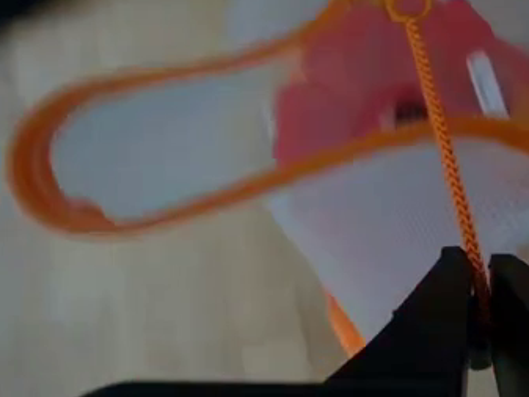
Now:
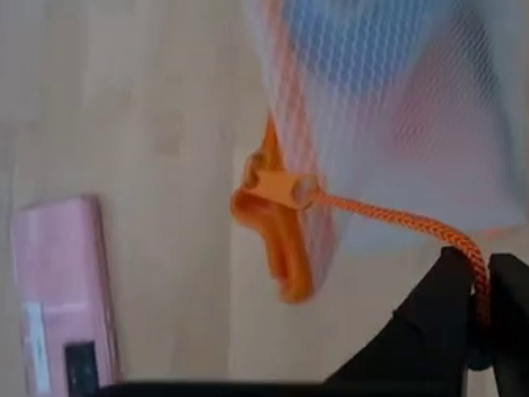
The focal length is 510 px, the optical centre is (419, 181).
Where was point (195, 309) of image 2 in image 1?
out of view
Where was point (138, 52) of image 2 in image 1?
[107, 254]
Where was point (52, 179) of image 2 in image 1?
out of view
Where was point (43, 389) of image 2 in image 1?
out of view
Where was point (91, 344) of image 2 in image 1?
out of view
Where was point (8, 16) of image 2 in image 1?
out of view
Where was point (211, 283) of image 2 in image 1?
out of view
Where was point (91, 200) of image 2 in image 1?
out of view
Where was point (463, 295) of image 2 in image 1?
on the gripper
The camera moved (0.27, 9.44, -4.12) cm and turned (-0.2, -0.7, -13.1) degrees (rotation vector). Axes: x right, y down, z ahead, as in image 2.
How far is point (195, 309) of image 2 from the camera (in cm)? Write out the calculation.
Same point in image 1: out of view, so can't triangulate
Depth ~ 34.8 cm
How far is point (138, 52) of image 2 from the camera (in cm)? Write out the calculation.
Same point in image 1: (107, 254)
Lens distortion: small
With the camera's turn undone = (107, 254) rotated by (0.2, 0.7, 13.1) degrees = (107, 180)
Shift in y = 180 - 52 = 128 px
Pixels from centre = 180 - 181 = -1 px
Depth = (focal length * move down - pixels from centre * move ahead) / shift = (510 * 9.44 - (-1) * (-4.12)) / 128 = (4814.4 - 4.12) / 128 = 4810.28 / 128 = 37.6 cm
